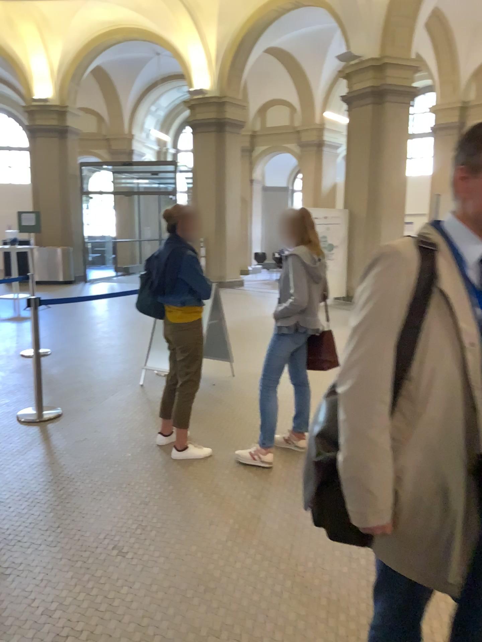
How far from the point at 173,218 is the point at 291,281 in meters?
0.84

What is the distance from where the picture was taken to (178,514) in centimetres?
285

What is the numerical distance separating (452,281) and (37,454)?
316 cm

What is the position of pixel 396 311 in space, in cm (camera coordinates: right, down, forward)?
(34, -2, 118)

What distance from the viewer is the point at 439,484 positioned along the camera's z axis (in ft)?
3.89

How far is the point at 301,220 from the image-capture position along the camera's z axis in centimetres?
333

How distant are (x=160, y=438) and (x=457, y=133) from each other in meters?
3.07

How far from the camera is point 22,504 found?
294 cm

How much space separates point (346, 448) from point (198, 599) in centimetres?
138

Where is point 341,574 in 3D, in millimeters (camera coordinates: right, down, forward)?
(441, 1132, 2381)

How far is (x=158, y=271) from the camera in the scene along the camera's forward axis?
3.39m

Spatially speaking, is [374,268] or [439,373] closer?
[439,373]

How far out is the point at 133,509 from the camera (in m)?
2.90

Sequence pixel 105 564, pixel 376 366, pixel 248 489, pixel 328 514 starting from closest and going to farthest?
pixel 376 366 < pixel 328 514 < pixel 105 564 < pixel 248 489

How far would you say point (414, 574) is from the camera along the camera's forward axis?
125 centimetres

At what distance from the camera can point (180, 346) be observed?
3.48m

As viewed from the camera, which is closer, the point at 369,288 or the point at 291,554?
the point at 369,288

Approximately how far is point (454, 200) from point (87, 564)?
217 centimetres

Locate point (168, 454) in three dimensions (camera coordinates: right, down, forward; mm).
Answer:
(-491, 898, 3576)

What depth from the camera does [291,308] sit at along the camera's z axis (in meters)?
3.35

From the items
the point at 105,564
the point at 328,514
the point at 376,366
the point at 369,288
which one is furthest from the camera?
the point at 105,564

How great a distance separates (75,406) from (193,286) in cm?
183

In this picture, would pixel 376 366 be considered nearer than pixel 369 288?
Yes
